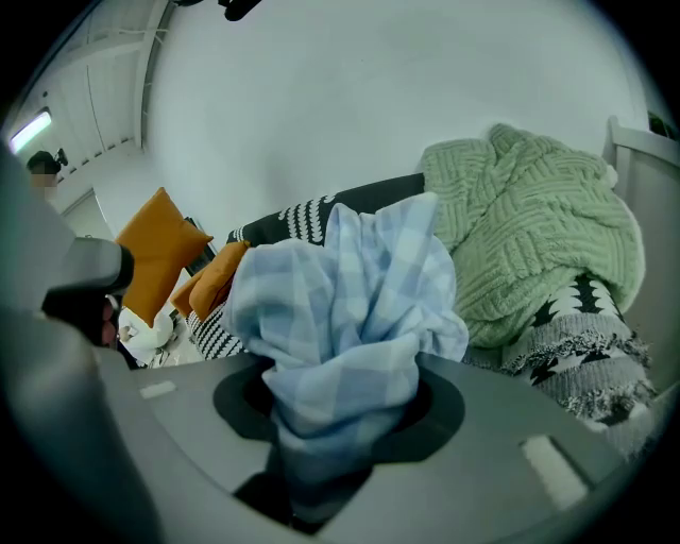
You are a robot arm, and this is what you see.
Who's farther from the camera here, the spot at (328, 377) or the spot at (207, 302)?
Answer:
spot at (207, 302)
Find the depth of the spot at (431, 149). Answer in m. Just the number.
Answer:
0.293
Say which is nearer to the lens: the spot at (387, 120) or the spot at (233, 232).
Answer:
spot at (387, 120)
